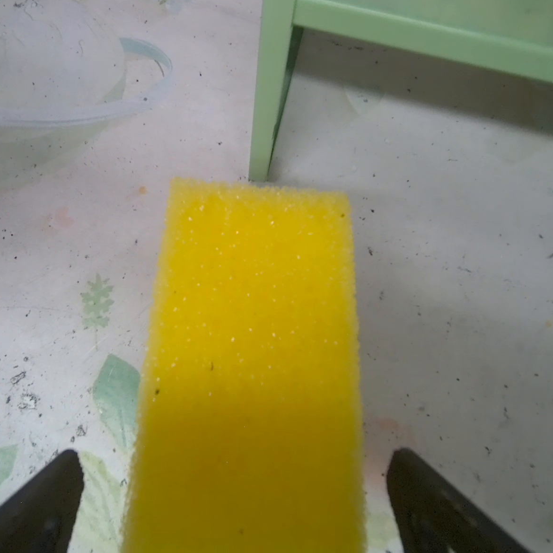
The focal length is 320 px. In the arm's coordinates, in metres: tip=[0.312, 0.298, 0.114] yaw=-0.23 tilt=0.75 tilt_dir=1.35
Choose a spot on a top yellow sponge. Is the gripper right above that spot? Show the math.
Top yellow sponge: at (256, 329)
Spot straight below the gripper: (231, 468)
Gap right in the image: about 0.009 m
Gap up in the image: about 0.037 m
Image right, in the arm's axes = (cos(yaw), sin(yaw)) = (cos(-0.23), sin(-0.23)) = (0.974, -0.228)
Image up, in the arm's axes = (-sin(yaw), cos(yaw)) = (0.228, 0.974)
Move = gap right * image right + gap up * image up = 0.009 * (0.974, -0.228) + 0.037 * (0.228, 0.974) = (0.017, 0.034) m
Target = tip + move = (0.312, 0.298) + (0.017, 0.034) = (0.329, 0.332) m
Length of the move = sqrt(0.017^2 + 0.034^2) = 0.038 m
Lined up (within 0.02 m)? 0.038 >= 0.02, so no
